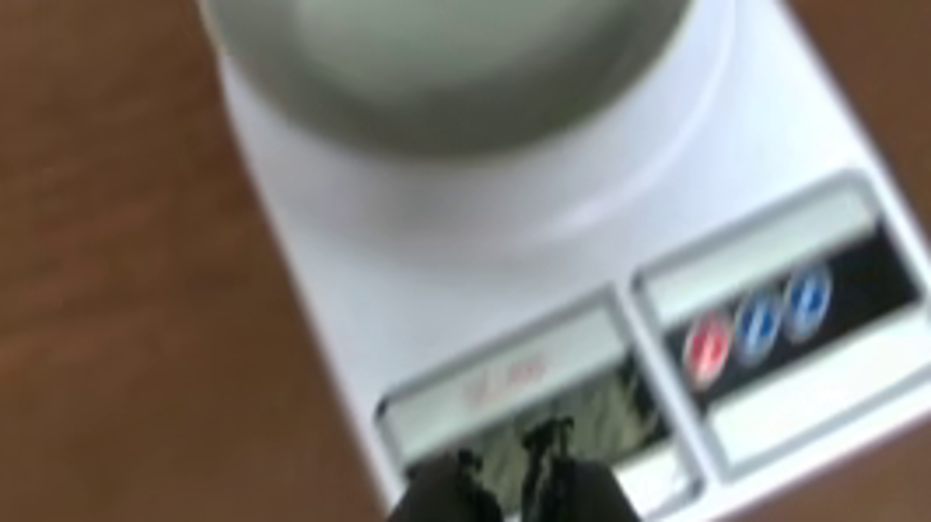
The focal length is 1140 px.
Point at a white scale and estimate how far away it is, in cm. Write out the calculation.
Position in the image: (670, 268)
Endpoints: (322, 353), (865, 137)
Span in the image = √((865 - 322)² + (353 - 137)²) = 584 px
True span ≈ 15.3 cm
Depth = focal length × true span / span in the image = 1140 × 15.3 / 584 = 29.9 cm
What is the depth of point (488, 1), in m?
0.305
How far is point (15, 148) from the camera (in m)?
0.344
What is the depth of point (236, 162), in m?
0.337
